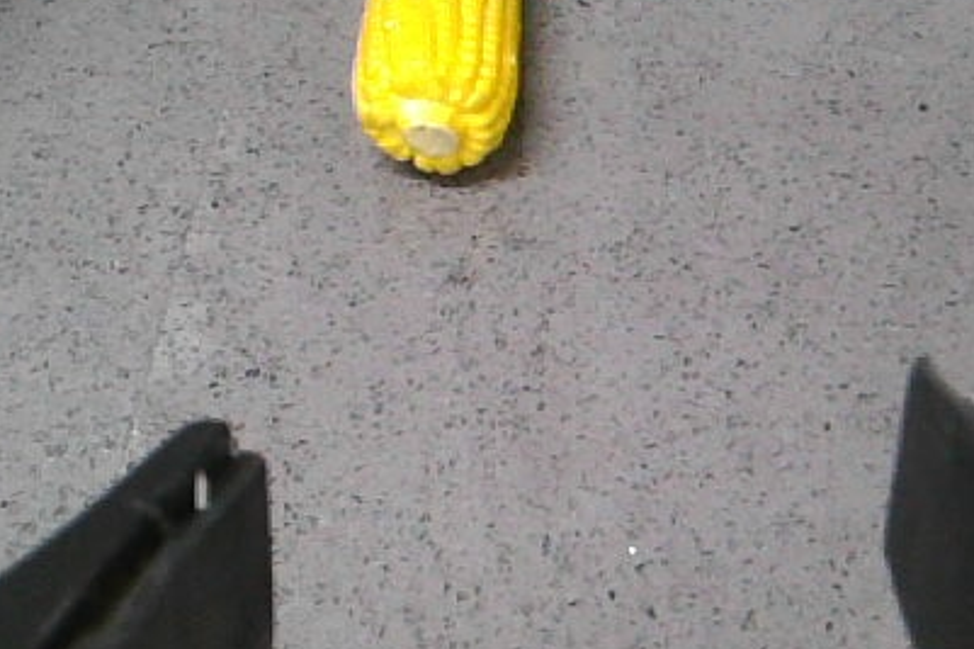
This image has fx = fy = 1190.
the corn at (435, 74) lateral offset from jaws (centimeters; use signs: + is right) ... -3.8
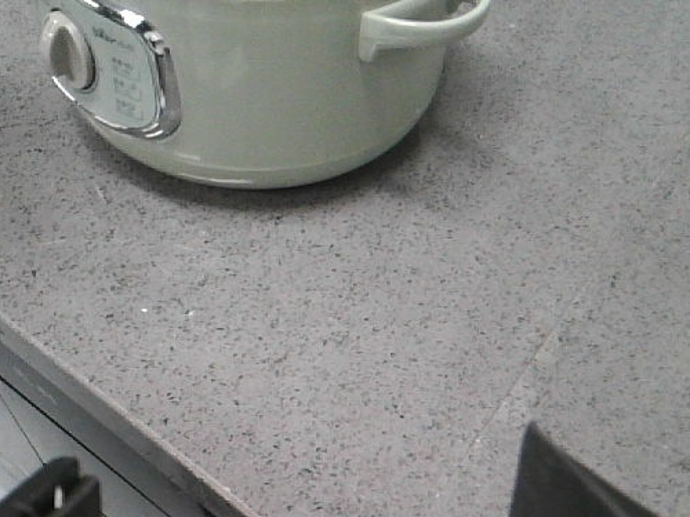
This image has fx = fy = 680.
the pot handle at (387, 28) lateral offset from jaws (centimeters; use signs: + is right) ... +4.0
